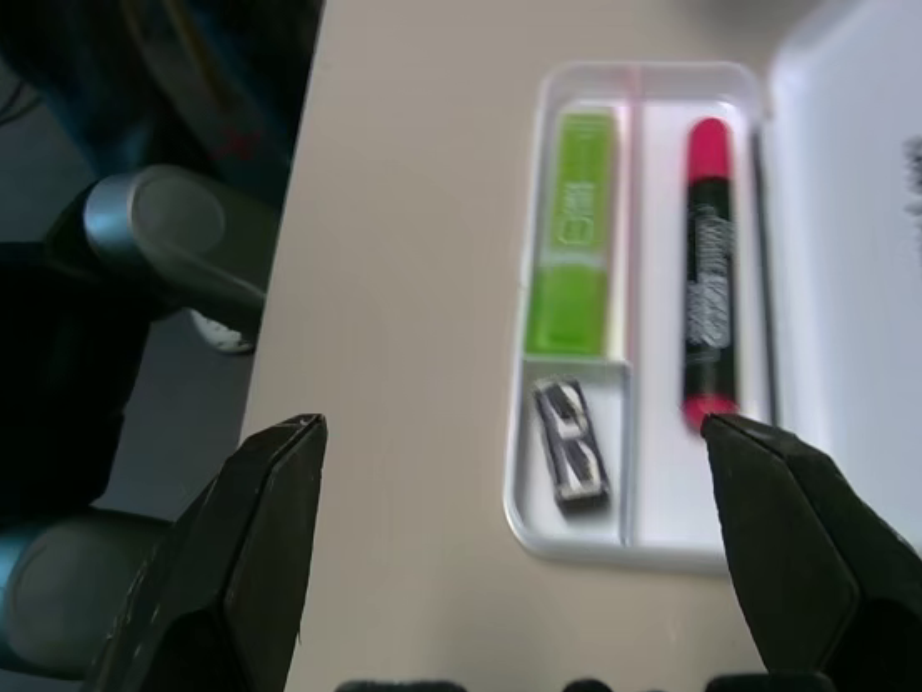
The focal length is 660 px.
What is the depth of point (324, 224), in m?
0.264
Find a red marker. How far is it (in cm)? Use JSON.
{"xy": [709, 284], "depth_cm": 21.9}
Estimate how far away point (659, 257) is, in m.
0.238
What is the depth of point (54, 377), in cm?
38.3
